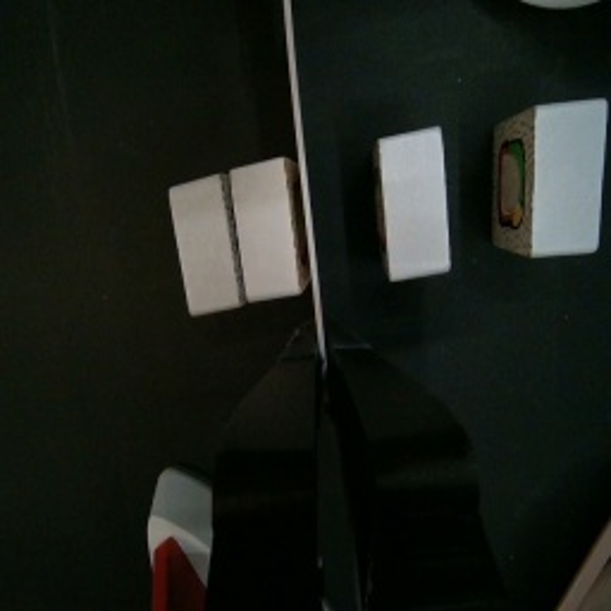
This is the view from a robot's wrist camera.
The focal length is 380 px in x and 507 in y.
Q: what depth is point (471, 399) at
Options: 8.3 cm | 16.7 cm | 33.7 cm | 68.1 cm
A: 16.7 cm
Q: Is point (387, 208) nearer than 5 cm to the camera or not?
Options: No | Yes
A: No
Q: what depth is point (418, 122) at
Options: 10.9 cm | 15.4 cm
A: 15.4 cm
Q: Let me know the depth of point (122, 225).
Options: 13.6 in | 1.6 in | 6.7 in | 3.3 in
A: 6.7 in
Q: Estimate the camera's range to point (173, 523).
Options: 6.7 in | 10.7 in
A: 6.7 in
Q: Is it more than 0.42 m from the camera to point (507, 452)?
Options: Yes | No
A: No
